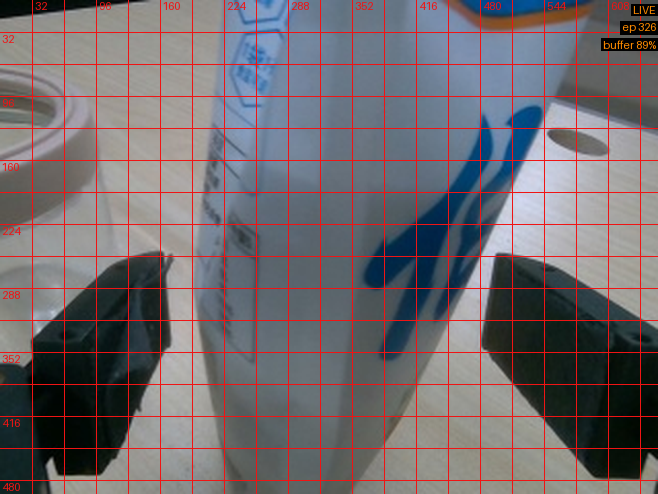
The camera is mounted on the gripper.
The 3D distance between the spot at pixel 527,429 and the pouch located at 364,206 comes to 15.8 centimetres.
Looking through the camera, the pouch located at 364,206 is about 5.2 centimetres away.
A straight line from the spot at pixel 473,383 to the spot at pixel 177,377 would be 11.8 centimetres long.
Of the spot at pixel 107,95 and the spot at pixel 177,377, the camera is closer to the spot at pixel 177,377.
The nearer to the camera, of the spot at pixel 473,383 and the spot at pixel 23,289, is the spot at pixel 23,289.
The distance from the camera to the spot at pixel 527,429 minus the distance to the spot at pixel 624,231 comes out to -11.8 centimetres.
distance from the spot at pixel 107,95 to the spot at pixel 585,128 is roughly 41.0 centimetres
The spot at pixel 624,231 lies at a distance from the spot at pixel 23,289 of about 31.9 centimetres.
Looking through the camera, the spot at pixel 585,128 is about 41.5 centimetres away.
